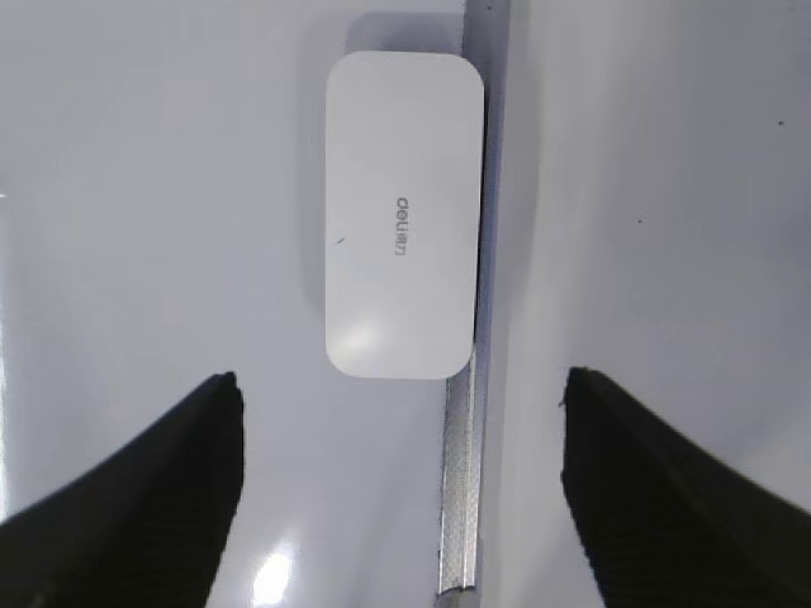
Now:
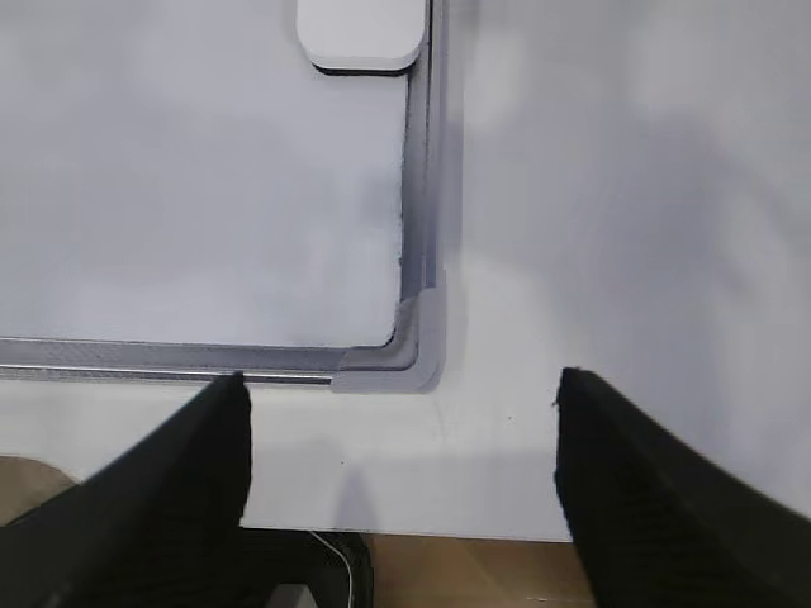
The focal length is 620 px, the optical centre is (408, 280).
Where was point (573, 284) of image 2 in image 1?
hidden
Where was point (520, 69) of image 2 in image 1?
[569, 331]
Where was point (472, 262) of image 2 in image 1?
[506, 539]
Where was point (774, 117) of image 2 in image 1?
out of view
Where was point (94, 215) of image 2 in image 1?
hidden
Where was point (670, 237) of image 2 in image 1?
hidden
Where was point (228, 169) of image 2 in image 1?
[258, 455]
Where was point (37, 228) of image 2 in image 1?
hidden
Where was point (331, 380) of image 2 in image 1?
out of view
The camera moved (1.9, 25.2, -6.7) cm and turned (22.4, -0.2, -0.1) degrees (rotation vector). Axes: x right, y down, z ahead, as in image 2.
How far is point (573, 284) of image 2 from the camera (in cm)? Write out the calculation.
In image 1: hidden, so can't triangulate
Depth: about 30.9 cm
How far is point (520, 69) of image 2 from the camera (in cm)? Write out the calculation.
In image 1: (569, 331)
Lens distortion: small
Corrected for the turn = (569, 331) rotated by (-22.4, 0.2, 0.1) degrees = (590, 598)
Shift in y = 598 - 69 = 529 px
Pixels from centre = 598 - 280 = 318 px
Depth = (focal length * move down - pixels from centre * move ahead) / shift = (620 * 25.2 - 318 * (-6.7)) / 529 = (15624 - (-2130.6)) / 529 = 17754.6 / 529 = 33.6 cm
